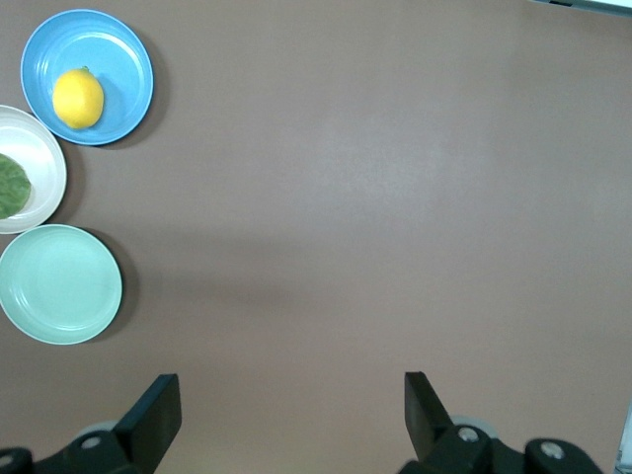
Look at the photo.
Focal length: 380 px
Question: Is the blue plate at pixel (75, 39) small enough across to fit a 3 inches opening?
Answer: nope

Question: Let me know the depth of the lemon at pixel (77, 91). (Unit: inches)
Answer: approximately 22 inches

